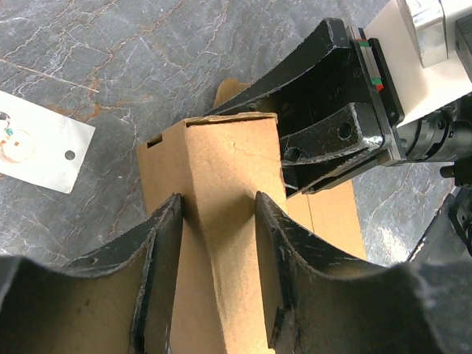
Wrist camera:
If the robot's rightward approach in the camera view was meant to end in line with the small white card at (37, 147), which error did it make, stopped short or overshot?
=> overshot
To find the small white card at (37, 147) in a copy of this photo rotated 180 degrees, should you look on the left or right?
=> right
